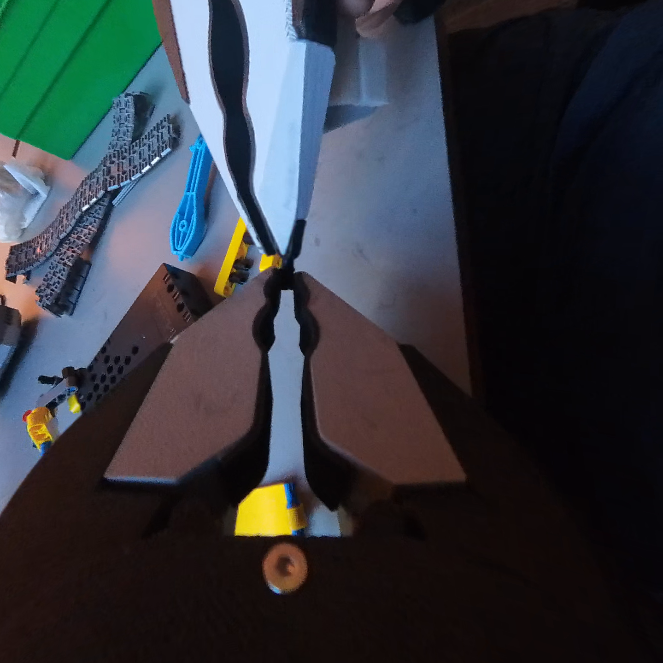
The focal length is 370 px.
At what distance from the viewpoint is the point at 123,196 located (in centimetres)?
28.5

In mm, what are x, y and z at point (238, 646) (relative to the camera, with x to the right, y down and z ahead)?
(-11, 36, 45)

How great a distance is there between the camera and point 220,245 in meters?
0.217

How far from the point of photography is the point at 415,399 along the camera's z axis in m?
0.084

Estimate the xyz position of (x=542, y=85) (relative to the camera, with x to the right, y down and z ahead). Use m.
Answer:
(0.117, -0.140, 0.217)

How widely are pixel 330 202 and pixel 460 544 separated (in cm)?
15.7

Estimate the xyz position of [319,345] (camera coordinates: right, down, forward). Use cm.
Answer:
(-0.4, 0.3, 9.5)

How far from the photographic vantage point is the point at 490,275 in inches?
7.89

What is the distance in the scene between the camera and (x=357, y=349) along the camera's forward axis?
0.312ft

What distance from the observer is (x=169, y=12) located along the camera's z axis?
0.403 feet

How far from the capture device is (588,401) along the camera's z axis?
14.9 cm

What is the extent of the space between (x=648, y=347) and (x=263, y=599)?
13.4 cm

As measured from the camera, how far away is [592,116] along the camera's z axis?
7.56 inches

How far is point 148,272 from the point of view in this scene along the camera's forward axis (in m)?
0.249

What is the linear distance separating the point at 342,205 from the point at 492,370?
0.330 feet

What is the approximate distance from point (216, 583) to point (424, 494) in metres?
0.036

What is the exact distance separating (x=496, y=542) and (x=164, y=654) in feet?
0.157
